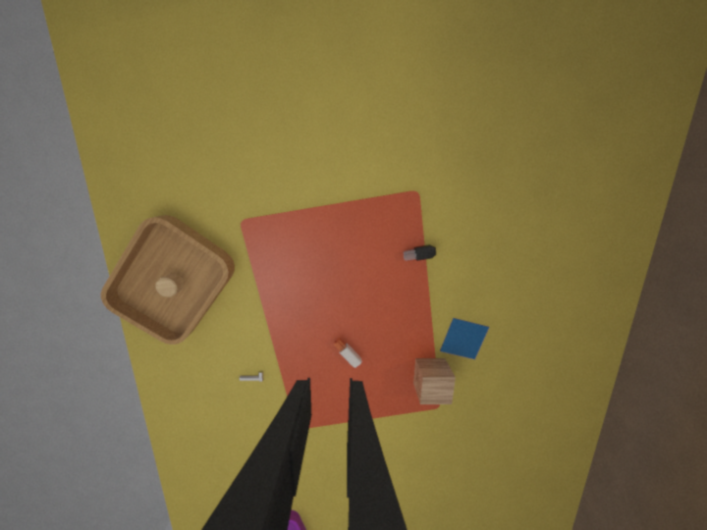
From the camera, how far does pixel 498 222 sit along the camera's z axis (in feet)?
1.26

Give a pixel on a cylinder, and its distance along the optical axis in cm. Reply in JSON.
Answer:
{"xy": [170, 285], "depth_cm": 37.3}

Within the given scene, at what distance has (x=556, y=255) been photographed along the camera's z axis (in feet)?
1.31

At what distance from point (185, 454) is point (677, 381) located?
0.79 m

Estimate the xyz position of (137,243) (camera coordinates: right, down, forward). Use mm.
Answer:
(-266, -26, 365)

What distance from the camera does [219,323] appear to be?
416 mm

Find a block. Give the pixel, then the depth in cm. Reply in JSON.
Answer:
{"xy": [433, 381], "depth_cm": 39.6}

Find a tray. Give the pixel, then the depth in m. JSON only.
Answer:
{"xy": [162, 260], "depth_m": 0.385}

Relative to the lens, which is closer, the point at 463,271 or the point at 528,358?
the point at 463,271

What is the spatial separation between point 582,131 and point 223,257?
46.4 centimetres

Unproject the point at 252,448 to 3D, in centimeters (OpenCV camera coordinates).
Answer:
(-16.3, 29.7, 47.9)

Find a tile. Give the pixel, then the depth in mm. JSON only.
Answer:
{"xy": [463, 339], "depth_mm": 429}

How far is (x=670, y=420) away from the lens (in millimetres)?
468

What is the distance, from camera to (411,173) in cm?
36.4

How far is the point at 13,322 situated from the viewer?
1.24m

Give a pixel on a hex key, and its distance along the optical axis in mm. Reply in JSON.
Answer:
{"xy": [253, 378], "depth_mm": 435}

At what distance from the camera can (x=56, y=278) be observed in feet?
3.91

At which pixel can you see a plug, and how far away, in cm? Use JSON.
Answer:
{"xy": [420, 252], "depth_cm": 37.8}

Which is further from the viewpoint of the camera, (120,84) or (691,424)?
(691,424)

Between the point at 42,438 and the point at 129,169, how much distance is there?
6.129 ft

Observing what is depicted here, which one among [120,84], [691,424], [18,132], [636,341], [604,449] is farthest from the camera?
[18,132]

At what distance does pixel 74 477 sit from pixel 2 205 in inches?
53.08

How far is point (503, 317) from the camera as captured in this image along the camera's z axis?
42.3 cm
